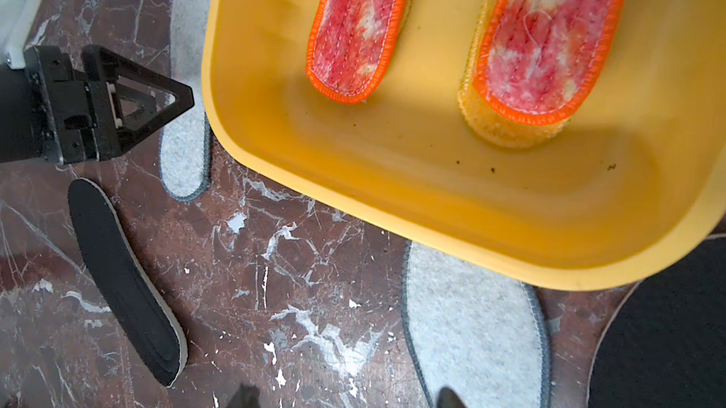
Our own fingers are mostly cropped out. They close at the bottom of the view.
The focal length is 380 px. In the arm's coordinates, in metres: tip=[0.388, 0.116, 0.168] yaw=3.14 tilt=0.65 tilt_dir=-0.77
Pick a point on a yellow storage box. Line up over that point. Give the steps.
Yellow storage box: at (457, 249)
Where the gripper would land: (465, 269)
Offset right in the picture: about 0.009 m (measured in the arm's xy plane; from this camera angle, the point appears left of the landing spot)
Offset up in the picture: about 0.023 m
Picture right, in the arm's axes = (cos(yaw), sin(yaw)) = (cos(3.14), sin(3.14)) = (-1.000, 0.002)
Picture up, in the arm's axes = (-sin(yaw), cos(yaw)) = (-0.002, -1.000)
Move = offset right * picture right + offset up * picture up = 0.009 * (-1.000, 0.002) + 0.023 * (-0.002, -1.000) = (-0.009, -0.023) m
New position = tip + move = (0.388, 0.116) + (-0.009, -0.023) = (0.379, 0.093) m
Length of the move = sqrt((-0.009)^2 + (-0.023)^2) = 0.025 m
Lined up to begin with (within 0.02 m)? 0.025 >= 0.02, so no
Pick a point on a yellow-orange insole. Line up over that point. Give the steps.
Yellow-orange insole: at (510, 132)
Where the gripper would land: (465, 269)
Offset right in the picture: about 0.024 m
Offset up in the picture: about 0.074 m
Picture right, in the arm's axes = (cos(yaw), sin(yaw)) = (cos(3.14), sin(3.14)) = (-1.000, 0.002)
Picture up, in the arm's axes = (-sin(yaw), cos(yaw)) = (-0.002, -1.000)
Move = offset right * picture right + offset up * picture up = 0.024 * (-1.000, 0.002) + 0.074 * (-0.002, -1.000) = (-0.024, -0.074) m
New position = tip + move = (0.388, 0.116) + (-0.024, -0.074) = (0.364, 0.042) m
Length of the move = sqrt((-0.024)^2 + (-0.074)^2) = 0.078 m
Lined up to begin with (within 0.02 m)? 0.078 >= 0.02, so no
